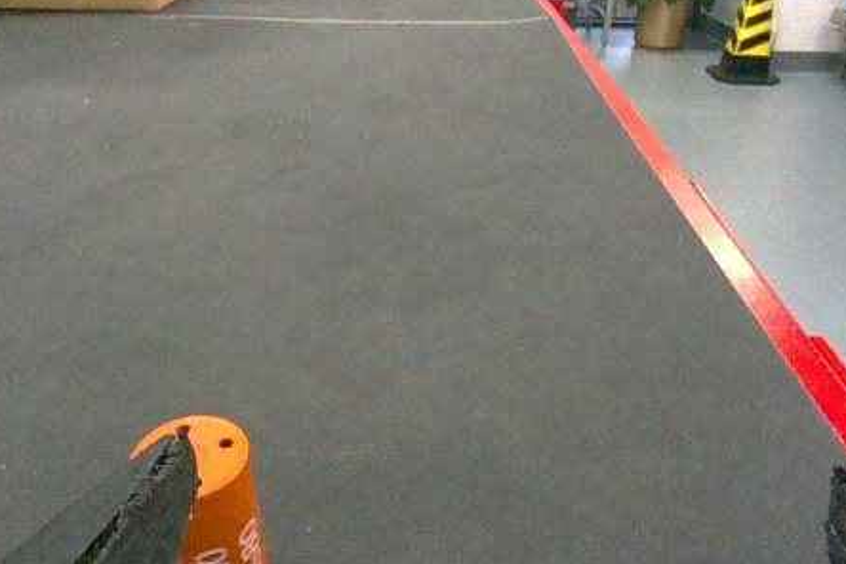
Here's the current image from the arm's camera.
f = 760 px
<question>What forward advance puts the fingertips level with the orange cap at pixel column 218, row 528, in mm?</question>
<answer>The forward distance from the fingertips along the gripper's pointing direction to the orange cap at pixel column 218, row 528 is 121 mm.</answer>
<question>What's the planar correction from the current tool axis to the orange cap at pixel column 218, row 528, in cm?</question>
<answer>To line the gripper up with the orange cap at pixel column 218, row 528 in its own frame, it should move 8.4 cm to the left and 15.2 cm down.</answer>
